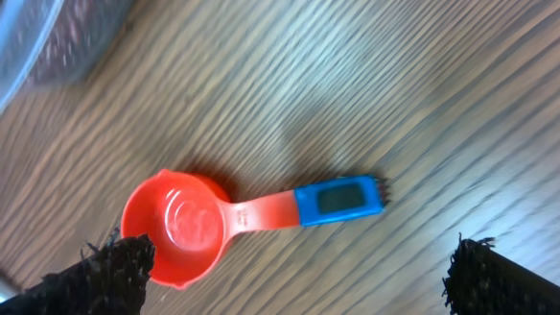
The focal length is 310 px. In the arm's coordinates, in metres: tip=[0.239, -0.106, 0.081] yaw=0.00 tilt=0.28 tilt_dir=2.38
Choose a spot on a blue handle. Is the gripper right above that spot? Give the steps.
Blue handle: at (339, 201)
Spot straight below the gripper: (338, 164)
Gap right in the image ≈ 0.003 m
Gap up in the image ≈ -0.017 m
Image right, in the arm's axes = (cos(yaw), sin(yaw)) = (cos(0.00), sin(0.00)) = (1.000, 0.000)
Image up, in the arm's axes = (-sin(yaw), cos(yaw)) = (0.000, 1.000)
Move = gap right × image right + gap up × image up = 0.003 × (1.000, 0.000) + (-0.017) × (0.000, 1.000) = (0.003, -0.017) m
New position = tip + move = (0.239, -0.106) + (0.003, -0.017) = (0.242, -0.123) m
Distance to move = √(0.003² + (-0.017)²) = 0.017 m
Lined up (within 0.02 m)? 0.017 < 0.02, so yes
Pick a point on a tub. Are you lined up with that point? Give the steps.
Tub: at (38, 17)
Spot straight below the gripper: (338, 164)
Gap right in the image ≈ -0.117 m
Gap up in the image ≈ 0.076 m
Image right, in the arm's axes = (cos(yaw), sin(yaw)) = (cos(0.00), sin(0.00)) = (1.000, 0.000)
Image up, in the arm's axes = (-sin(yaw), cos(yaw)) = (0.000, 1.000)
Move = gap right × image right + gap up × image up = -0.117 × (1.000, 0.000) + 0.076 × (0.000, 1.000) = (-0.117, 0.076) m
New position = tip + move = (0.239, -0.106) + (-0.117, 0.076) = (0.122, -0.030) m
Distance to move = √((-0.117)² + 0.076²) = 0.140 m
Lined up (within 0.02 m)? 0.140 ≥ 0.02, so no
